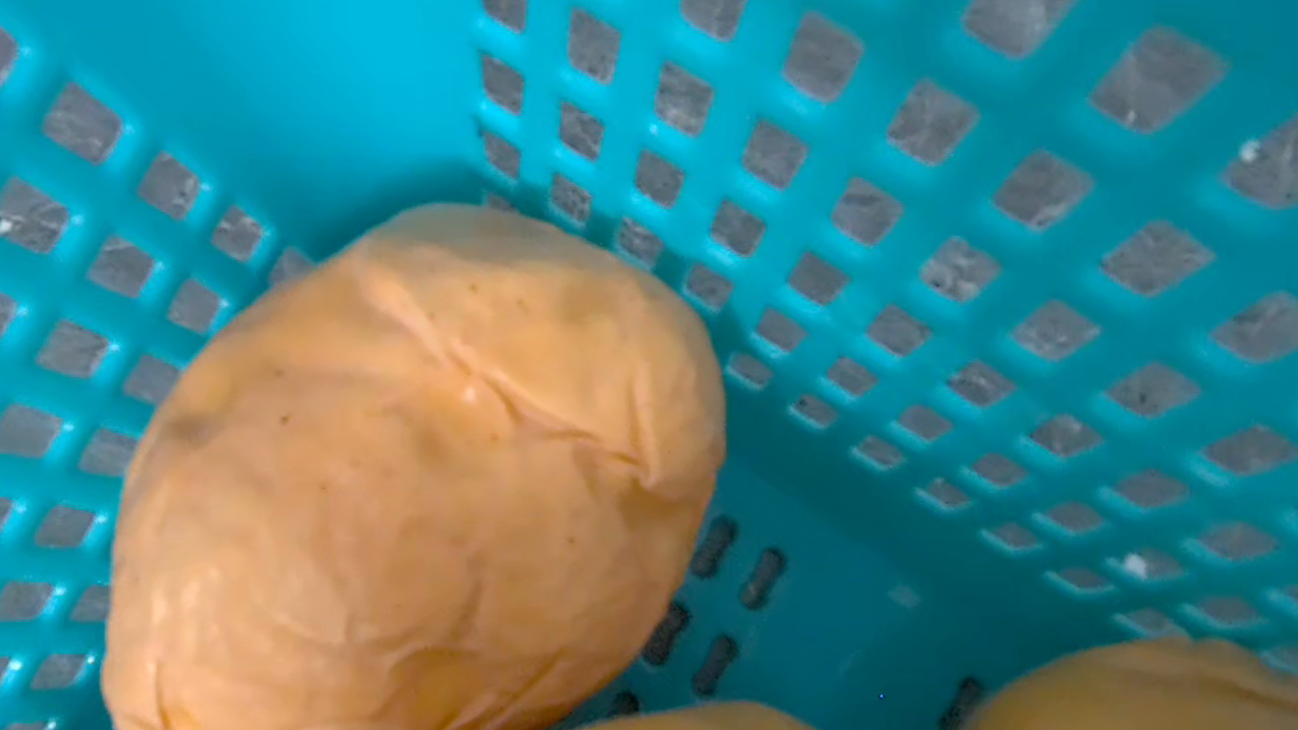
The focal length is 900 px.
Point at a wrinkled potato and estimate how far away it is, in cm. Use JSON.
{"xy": [421, 473], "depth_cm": 9.0}
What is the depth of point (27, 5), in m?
0.079
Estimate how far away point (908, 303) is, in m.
0.094
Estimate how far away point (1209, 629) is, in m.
0.113
